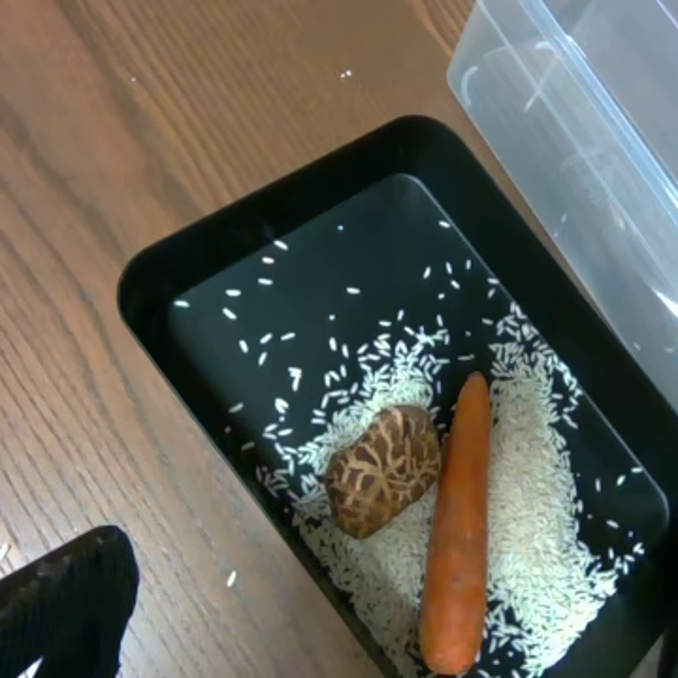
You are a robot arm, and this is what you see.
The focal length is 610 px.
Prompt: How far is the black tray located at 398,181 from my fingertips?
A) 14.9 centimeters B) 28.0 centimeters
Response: B)

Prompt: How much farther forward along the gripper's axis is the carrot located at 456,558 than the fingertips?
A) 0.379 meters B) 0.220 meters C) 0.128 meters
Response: C)

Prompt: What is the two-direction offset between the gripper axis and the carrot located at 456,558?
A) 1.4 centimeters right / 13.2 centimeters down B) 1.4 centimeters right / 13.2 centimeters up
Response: A)

